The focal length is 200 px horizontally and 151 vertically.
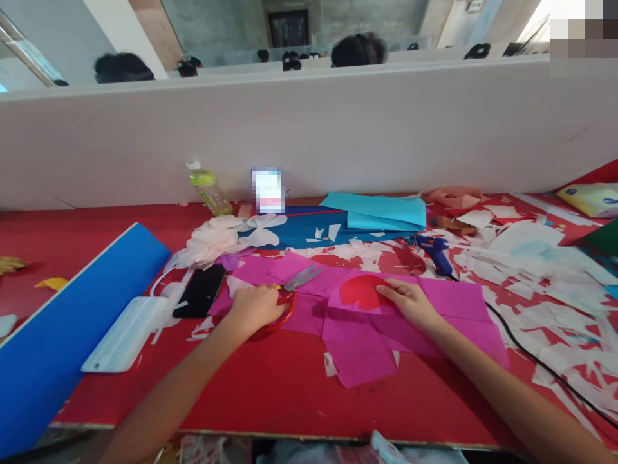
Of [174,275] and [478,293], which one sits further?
[174,275]

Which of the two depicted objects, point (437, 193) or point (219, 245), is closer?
point (219, 245)

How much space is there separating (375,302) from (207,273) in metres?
0.482

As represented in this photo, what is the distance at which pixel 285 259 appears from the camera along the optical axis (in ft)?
1.589

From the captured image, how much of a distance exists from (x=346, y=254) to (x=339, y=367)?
0.271m

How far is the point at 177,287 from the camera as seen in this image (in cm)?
42.6

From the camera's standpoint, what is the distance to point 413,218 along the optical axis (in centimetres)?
53.3

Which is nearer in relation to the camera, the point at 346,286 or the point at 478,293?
the point at 346,286

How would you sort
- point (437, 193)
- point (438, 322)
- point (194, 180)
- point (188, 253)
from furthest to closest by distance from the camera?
point (437, 193)
point (194, 180)
point (188, 253)
point (438, 322)

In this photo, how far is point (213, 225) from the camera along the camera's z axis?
54.5cm

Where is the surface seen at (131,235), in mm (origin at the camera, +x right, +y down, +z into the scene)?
(-352, 10, 391)

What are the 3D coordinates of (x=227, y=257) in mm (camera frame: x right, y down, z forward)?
(-195, 82, 479)

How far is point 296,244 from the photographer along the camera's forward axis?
509mm

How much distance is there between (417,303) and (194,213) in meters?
0.695

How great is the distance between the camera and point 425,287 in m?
0.412

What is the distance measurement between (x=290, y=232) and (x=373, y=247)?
0.215m

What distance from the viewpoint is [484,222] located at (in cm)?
53.0

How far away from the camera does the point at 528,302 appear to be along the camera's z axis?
38.9 cm

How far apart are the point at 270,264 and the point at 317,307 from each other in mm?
163

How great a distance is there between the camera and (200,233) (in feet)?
1.716

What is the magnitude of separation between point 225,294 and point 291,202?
1.252 feet

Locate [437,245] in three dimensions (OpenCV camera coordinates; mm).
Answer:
(254, 35, 407)

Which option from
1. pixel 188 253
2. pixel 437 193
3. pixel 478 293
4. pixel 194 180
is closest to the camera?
pixel 478 293
